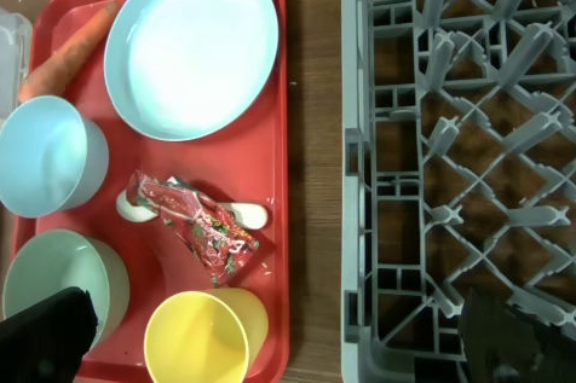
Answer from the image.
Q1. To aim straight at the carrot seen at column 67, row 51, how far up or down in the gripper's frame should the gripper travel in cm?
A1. up 0.9

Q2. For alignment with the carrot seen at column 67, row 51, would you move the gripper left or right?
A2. left

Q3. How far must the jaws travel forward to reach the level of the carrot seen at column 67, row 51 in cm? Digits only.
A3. 35.1

